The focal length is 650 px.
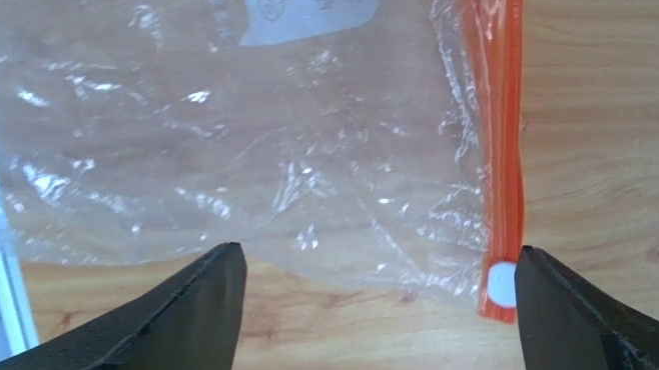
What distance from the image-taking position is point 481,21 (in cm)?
22.7

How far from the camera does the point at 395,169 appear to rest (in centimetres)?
25.0

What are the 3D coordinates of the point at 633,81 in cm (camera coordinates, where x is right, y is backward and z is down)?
(10.7, -22.0, -3.7)

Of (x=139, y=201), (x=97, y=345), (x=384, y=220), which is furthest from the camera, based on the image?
(x=139, y=201)

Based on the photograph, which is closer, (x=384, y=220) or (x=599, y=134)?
(x=599, y=134)

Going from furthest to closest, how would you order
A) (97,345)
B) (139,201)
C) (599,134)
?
(139,201), (599,134), (97,345)

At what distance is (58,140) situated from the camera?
283 mm

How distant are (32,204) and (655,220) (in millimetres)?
257

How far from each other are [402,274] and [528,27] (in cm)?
10.7

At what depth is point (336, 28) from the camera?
0.791 ft

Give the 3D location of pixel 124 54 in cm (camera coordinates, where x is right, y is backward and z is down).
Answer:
(-8.1, -26.5, -5.2)

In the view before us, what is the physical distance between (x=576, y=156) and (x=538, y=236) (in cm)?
3.4

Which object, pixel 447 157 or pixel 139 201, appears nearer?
pixel 447 157

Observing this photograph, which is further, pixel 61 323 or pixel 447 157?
pixel 61 323

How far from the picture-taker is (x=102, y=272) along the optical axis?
0.29 meters

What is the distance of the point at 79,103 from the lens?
276 mm

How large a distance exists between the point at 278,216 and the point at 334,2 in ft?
0.29

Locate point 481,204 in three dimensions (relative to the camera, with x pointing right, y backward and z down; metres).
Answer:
(0.058, -0.245, 0.007)

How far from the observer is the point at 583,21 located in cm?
21.9

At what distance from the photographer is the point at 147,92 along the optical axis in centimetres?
26.7

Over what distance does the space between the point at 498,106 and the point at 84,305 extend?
0.664 feet

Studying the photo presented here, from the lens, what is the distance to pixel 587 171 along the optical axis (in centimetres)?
23.2

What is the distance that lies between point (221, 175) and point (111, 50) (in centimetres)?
6.6
